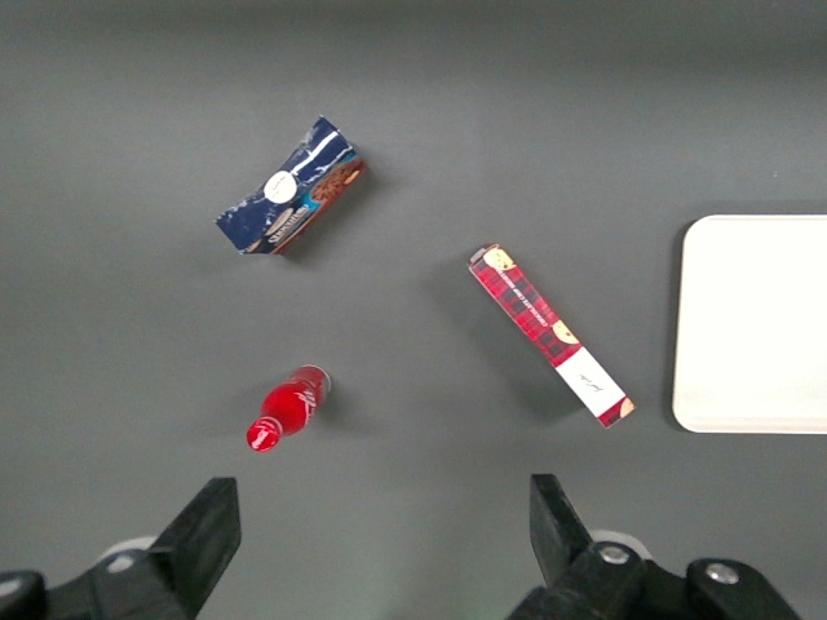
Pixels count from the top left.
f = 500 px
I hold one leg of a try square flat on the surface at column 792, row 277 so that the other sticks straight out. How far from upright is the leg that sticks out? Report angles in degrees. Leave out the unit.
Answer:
1
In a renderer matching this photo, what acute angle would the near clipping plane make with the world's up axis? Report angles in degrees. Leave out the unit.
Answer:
83
